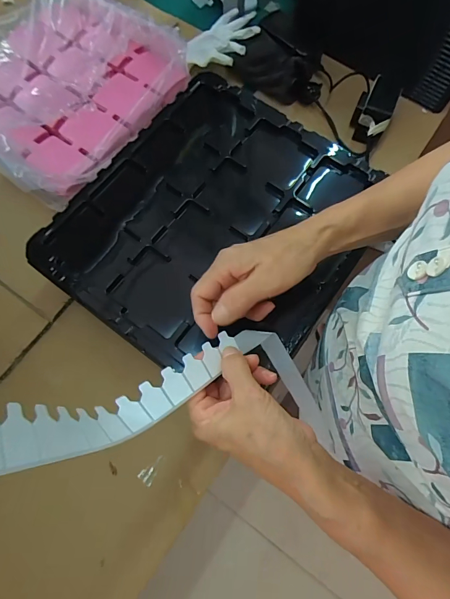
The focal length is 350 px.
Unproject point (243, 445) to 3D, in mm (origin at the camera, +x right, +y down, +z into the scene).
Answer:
(14, 107, 255)

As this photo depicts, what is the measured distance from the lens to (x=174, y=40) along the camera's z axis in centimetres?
55.0

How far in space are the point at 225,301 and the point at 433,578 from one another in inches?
9.24

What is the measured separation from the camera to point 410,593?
234 mm

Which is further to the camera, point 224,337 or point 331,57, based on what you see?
point 331,57

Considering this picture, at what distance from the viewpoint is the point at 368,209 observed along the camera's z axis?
31.0 cm

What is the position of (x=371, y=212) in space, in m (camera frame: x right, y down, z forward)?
(0.131, -0.078, 0.311)

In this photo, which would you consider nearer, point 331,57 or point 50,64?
point 50,64

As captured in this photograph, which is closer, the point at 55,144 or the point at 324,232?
the point at 324,232

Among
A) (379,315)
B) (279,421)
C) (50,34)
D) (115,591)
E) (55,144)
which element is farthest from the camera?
(50,34)

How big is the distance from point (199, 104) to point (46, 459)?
1.591 feet

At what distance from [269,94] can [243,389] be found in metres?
0.591

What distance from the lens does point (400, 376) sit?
20.0 cm

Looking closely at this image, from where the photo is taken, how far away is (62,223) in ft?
1.432

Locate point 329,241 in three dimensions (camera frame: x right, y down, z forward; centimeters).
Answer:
(9.4, -5.2, 31.2)

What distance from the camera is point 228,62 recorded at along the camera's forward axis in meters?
0.628

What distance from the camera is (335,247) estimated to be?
321 millimetres

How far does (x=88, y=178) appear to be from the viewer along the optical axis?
1.706ft

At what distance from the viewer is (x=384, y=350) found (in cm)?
22.0

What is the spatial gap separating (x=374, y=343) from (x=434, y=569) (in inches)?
5.97

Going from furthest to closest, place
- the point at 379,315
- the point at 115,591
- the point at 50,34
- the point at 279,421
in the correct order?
1. the point at 50,34
2. the point at 115,591
3. the point at 379,315
4. the point at 279,421

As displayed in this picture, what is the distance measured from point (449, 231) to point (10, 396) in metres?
0.530

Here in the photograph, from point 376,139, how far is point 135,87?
419 millimetres
